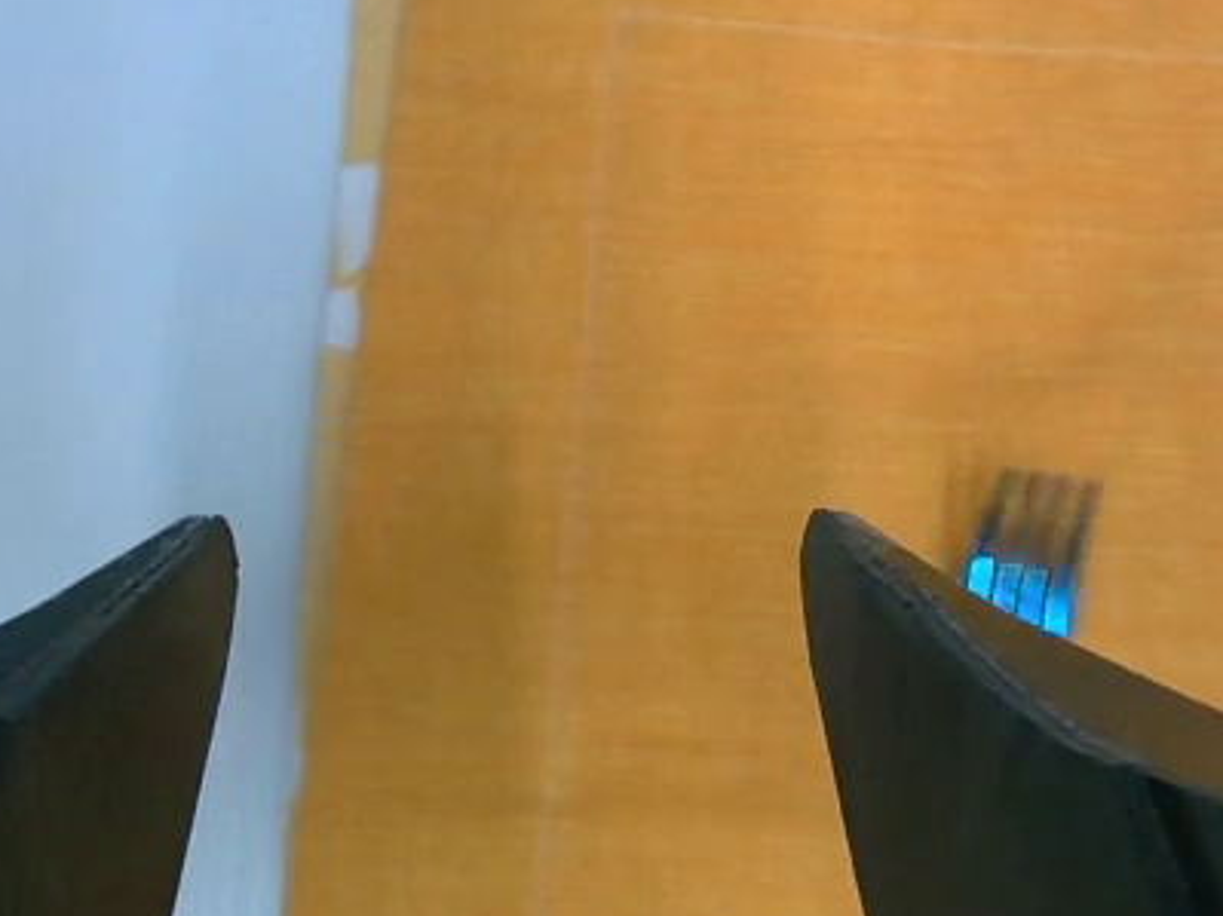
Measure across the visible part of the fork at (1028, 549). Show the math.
True span ≈ 2.3 cm
Edges: (968, 540), (1083, 559)
Span in pixels = √((1083 − 968)² + (559 − 540)²) = 117 px
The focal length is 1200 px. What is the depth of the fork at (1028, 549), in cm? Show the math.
Distance = focal length × true span / span in pixels = 1200 × 2.3 / 117 = 23.6 cm
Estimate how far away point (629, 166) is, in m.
0.257
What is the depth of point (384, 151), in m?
0.260
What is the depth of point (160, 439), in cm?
24.6
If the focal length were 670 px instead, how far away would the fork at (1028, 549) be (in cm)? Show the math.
Distance = focal length × true span / span in pixels = 670 × 2.3 / 117 = 13.2 cm
